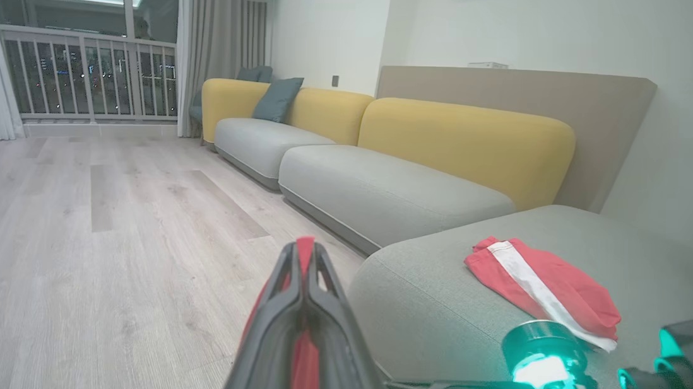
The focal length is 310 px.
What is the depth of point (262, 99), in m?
3.063
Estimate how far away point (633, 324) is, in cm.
51.6
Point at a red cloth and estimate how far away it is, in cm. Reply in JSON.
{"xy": [498, 270], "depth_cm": 59.5}
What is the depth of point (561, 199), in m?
1.515
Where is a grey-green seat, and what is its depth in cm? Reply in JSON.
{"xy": [437, 320], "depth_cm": 58.6}
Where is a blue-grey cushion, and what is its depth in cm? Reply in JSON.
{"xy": [274, 104], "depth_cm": 288.5}
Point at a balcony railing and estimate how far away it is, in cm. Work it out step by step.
Location: (89, 76)
Edges: (85, 119), (89, 33)
Apparent span = sqrt((89 - 85)**2 + (119 - 33)**2) = 86 px
Real span ~ 91.9 cm
Depth = focal length * real span / apparent span = 310 * 91.9 / 86 = 331.3 cm
